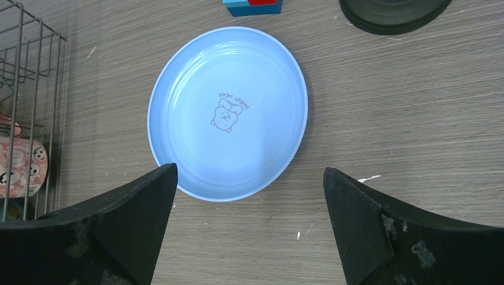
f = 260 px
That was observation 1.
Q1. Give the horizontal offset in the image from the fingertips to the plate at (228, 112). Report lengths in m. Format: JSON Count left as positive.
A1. {"left_m": 0.027}

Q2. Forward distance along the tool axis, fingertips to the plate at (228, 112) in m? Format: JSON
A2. {"answer_m": 0.143}

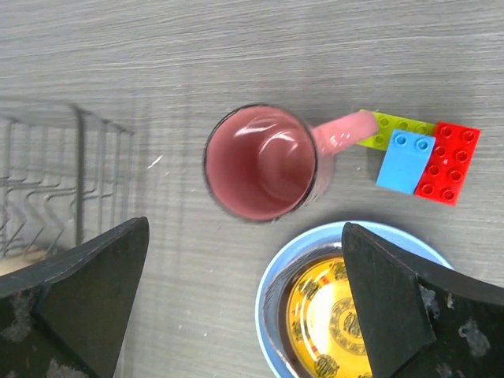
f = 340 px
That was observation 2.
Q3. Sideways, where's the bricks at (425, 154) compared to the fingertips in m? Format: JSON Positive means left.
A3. {"left_m": -0.140}

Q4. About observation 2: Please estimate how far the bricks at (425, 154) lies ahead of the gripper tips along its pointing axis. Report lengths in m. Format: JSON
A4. {"answer_m": 0.108}

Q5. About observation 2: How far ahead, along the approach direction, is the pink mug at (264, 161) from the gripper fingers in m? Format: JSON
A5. {"answer_m": 0.164}

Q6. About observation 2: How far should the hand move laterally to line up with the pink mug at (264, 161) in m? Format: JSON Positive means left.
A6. {"left_m": -0.018}

